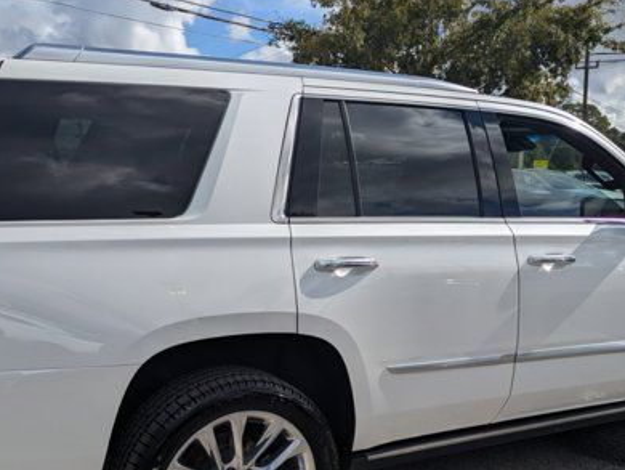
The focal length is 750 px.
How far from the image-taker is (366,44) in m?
21.5

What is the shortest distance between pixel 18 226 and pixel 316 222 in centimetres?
103

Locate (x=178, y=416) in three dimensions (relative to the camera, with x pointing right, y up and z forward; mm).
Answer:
(-440, -595, 2434)

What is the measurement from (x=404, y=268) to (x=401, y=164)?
47cm

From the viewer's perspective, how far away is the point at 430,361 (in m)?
2.96

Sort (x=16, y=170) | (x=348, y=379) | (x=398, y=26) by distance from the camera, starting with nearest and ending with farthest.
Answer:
(x=16, y=170) < (x=348, y=379) < (x=398, y=26)

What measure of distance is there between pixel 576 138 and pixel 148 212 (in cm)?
217

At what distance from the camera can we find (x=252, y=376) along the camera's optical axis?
103 inches

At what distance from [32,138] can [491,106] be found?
196cm

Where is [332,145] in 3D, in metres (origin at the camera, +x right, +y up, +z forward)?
(0.08, 0.35, 2.94)

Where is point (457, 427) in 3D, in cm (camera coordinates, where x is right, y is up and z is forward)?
(62, -83, 317)

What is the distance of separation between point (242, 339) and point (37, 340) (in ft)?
2.35

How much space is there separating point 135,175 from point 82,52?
20.9 inches

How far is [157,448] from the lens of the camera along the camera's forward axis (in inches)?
94.8

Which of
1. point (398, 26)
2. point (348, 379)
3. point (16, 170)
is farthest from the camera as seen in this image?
point (398, 26)

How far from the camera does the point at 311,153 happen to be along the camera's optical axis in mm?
2885

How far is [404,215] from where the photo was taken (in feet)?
9.86

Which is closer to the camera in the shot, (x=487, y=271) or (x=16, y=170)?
(x=16, y=170)

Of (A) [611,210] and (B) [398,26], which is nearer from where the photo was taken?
(A) [611,210]

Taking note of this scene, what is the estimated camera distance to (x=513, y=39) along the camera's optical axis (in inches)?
816

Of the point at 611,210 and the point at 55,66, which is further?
the point at 611,210

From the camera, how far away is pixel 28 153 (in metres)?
2.43

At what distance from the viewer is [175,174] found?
2.63m
